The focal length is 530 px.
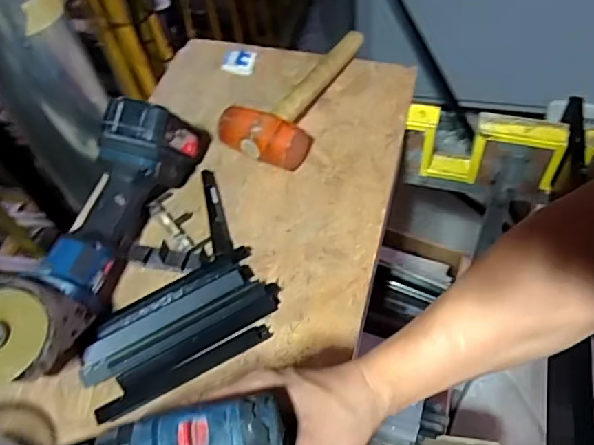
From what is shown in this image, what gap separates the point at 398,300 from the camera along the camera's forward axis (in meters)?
1.040

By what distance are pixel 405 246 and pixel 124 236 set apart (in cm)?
91.7

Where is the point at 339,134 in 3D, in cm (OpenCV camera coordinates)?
(6.1, -12.1, 74.5)

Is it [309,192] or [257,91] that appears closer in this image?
[309,192]

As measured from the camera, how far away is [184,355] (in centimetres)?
56.7

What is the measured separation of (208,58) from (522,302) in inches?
25.65

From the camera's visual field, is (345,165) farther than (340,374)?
Yes

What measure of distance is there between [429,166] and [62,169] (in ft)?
1.756

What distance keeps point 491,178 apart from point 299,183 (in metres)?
0.310

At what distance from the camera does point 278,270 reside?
0.622 meters

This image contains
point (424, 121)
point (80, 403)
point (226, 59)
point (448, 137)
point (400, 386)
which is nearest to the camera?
point (400, 386)

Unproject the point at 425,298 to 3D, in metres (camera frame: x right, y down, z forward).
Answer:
(0.260, 0.154, 1.047)

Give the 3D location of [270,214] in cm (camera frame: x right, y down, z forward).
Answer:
(-3.1, -0.9, 67.2)

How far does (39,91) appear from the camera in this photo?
0.693m

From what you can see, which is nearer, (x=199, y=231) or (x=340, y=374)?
(x=340, y=374)

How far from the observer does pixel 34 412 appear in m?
0.552

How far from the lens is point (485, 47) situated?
1629 millimetres

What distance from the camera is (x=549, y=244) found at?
350 mm

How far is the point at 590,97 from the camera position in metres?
1.589

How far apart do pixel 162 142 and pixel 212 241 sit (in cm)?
12.6

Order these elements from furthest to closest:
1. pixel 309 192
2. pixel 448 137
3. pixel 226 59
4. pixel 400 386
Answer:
pixel 448 137 → pixel 226 59 → pixel 309 192 → pixel 400 386

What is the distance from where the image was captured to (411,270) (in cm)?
108.0

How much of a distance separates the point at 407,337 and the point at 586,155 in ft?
1.657
